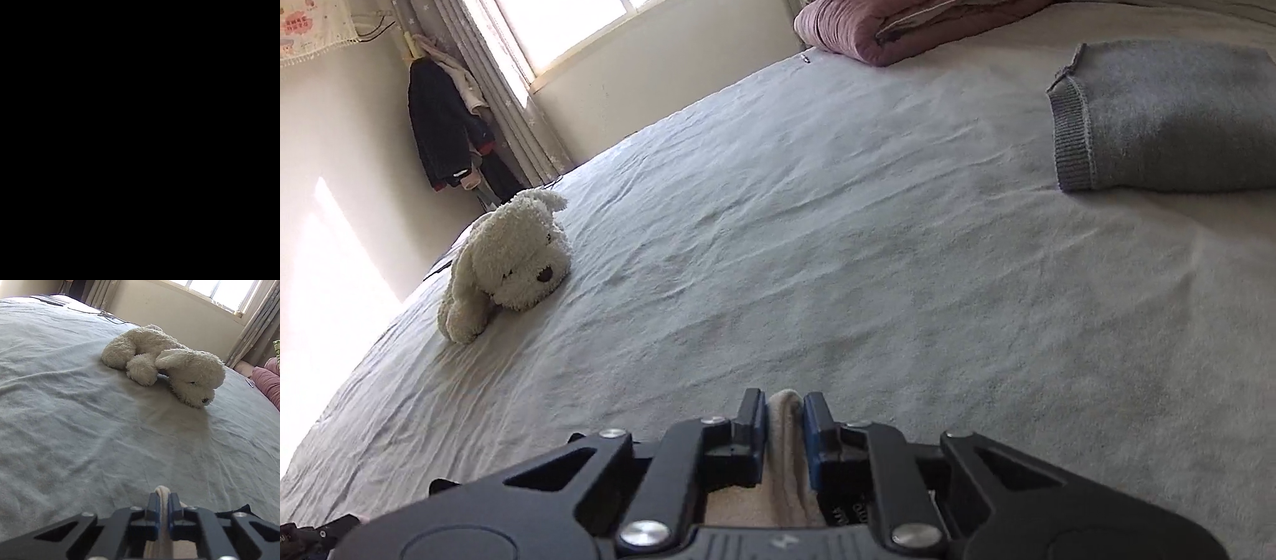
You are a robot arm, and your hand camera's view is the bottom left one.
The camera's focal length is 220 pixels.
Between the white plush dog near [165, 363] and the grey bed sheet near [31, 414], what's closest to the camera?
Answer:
the grey bed sheet
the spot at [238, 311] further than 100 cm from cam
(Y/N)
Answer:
Y
